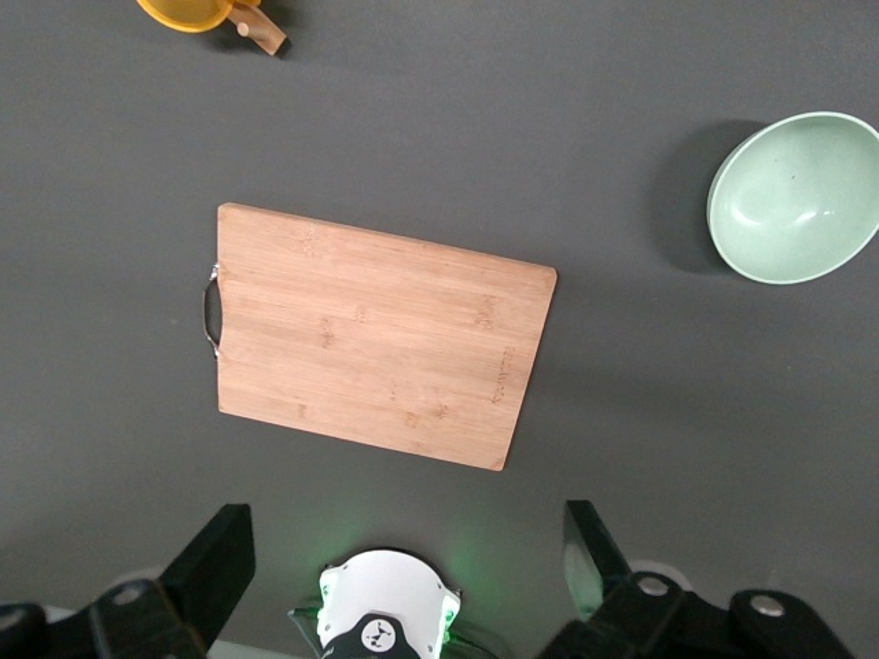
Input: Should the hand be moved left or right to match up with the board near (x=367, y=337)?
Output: left
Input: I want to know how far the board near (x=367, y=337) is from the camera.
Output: approx. 55.0 centimeters
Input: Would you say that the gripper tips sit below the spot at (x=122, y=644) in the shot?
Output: no
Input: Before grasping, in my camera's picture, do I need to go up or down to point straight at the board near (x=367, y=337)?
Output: up
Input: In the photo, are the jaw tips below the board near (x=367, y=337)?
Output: yes
